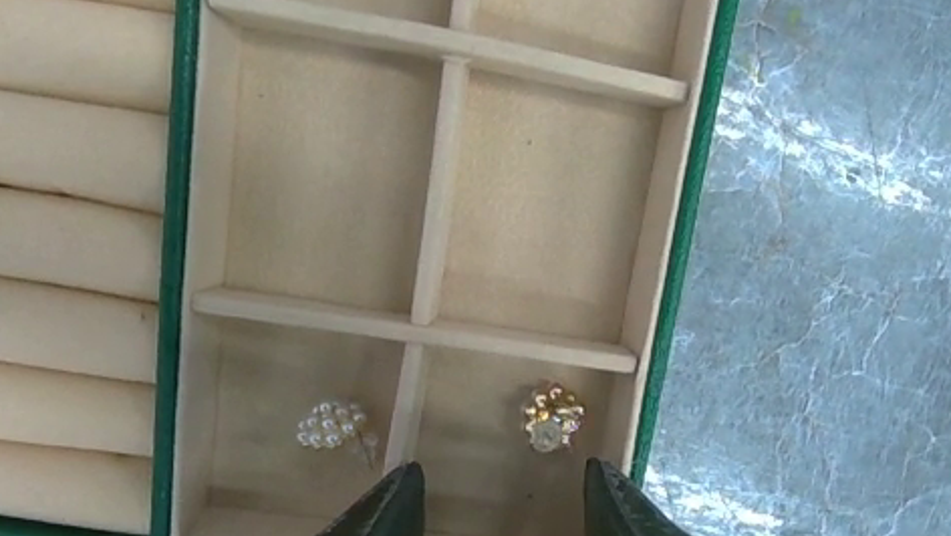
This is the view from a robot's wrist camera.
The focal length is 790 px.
Q: Is the tiny gold beaded stud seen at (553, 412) over 30 mm across? Return JSON.
A: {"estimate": false}
Q: In this photo, which way must the tiny gold beaded stud travel vertically to reach the green jewelry box seen at (446, 99): up or down? Return JSON.
A: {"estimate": "up"}
